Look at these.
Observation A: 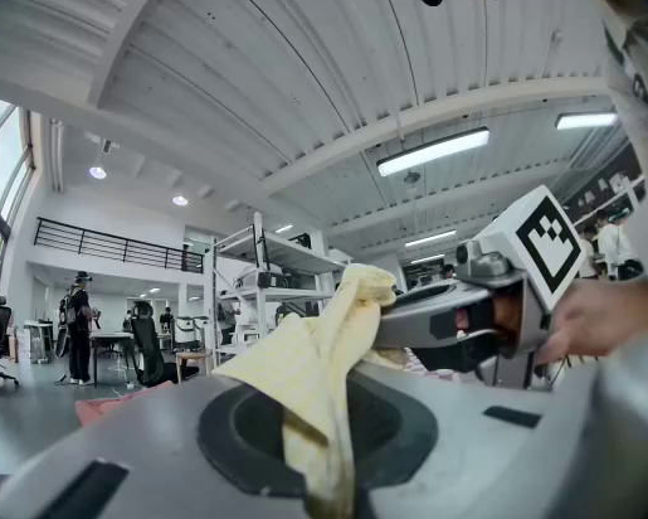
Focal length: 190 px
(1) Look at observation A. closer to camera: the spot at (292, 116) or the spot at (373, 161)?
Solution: the spot at (292, 116)
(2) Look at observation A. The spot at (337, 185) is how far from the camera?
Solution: approximately 8.5 feet
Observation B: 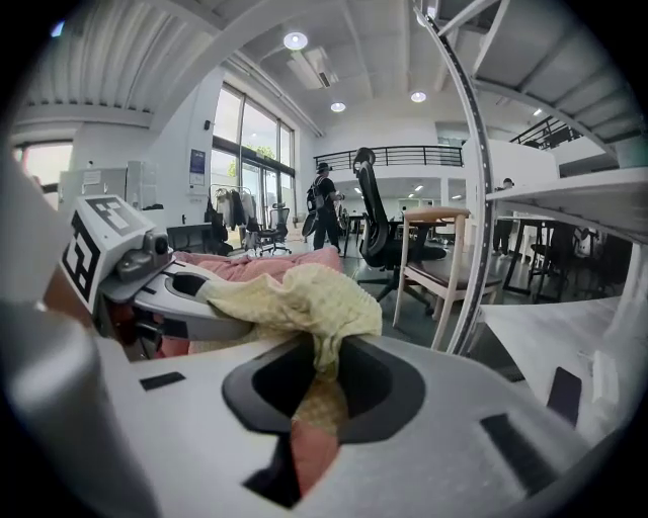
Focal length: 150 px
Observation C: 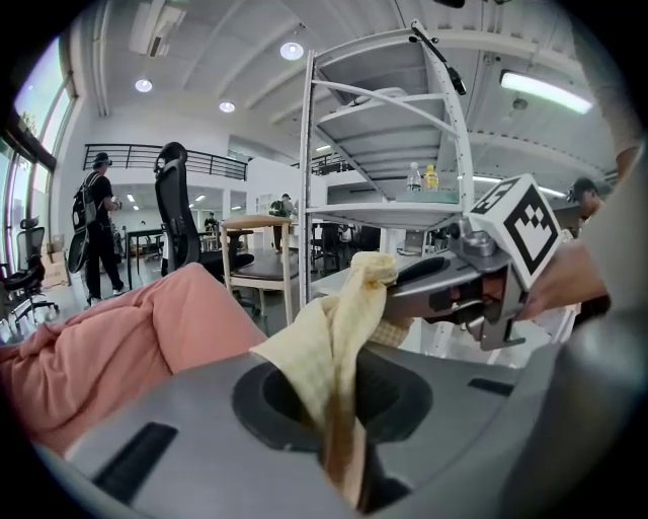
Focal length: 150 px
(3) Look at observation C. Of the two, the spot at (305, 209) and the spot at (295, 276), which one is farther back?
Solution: the spot at (295, 276)
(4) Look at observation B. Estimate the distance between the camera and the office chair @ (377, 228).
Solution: approximately 3.4 feet
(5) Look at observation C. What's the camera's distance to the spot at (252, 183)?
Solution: approximately 17.3 feet
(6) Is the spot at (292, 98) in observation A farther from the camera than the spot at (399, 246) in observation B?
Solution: yes
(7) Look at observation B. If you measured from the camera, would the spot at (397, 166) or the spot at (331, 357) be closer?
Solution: the spot at (331, 357)
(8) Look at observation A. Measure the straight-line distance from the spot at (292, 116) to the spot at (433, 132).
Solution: approximately 5.0 feet
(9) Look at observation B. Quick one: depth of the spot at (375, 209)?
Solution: approximately 3.1 feet
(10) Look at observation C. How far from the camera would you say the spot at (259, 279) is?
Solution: approximately 2.3 feet
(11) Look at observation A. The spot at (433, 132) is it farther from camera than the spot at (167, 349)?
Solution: no
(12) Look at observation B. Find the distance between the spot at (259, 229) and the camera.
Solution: approximately 11.0 feet
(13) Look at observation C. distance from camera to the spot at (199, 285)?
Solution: approximately 0.7 feet
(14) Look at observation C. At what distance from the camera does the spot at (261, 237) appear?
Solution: approximately 15.9 feet
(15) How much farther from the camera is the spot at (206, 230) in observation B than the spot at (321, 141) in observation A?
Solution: 1.7 feet
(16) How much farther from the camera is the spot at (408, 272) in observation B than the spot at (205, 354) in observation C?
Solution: 1.8 feet
